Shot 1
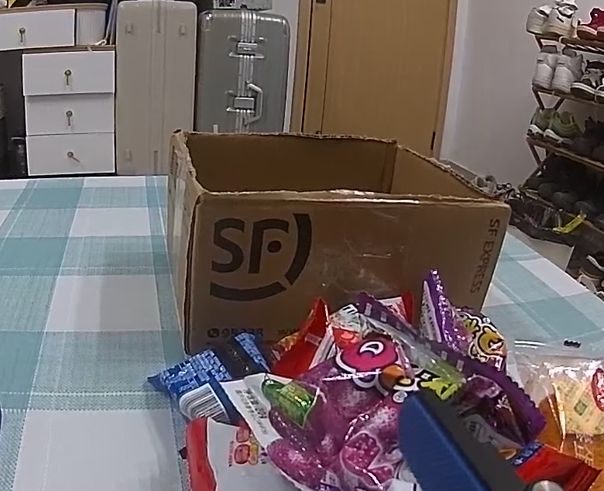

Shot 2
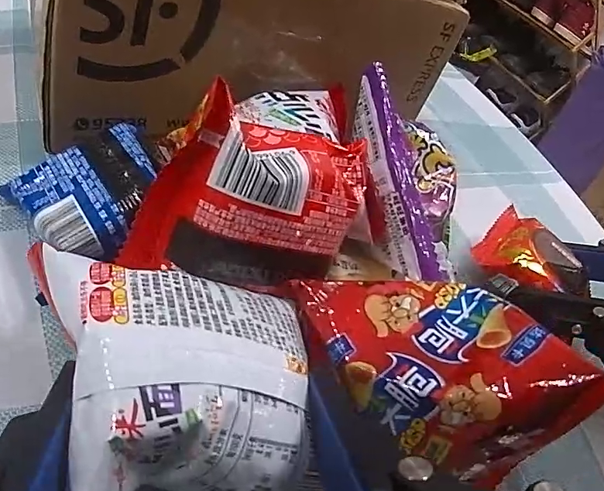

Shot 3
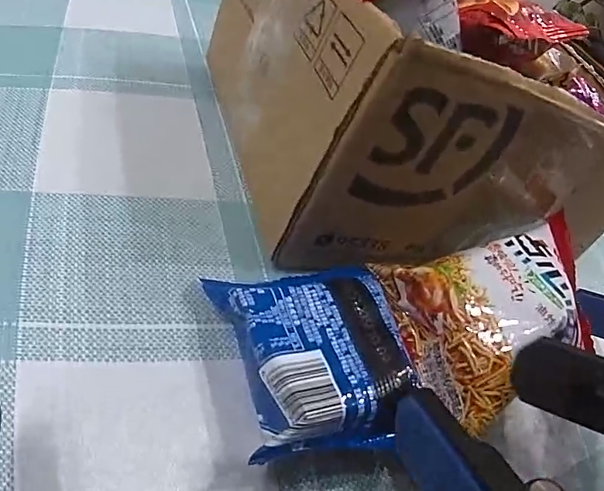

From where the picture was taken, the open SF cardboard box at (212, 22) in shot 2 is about 21.2 cm away.
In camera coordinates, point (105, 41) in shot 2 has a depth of 19.4 cm.
